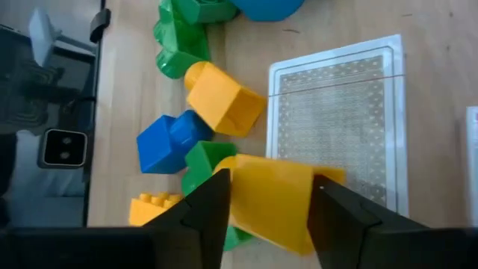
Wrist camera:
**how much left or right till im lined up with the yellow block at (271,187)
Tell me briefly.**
For the yellow block at (271,187): 1 millimetre to the right.

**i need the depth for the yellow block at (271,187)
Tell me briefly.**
That's 90 millimetres.

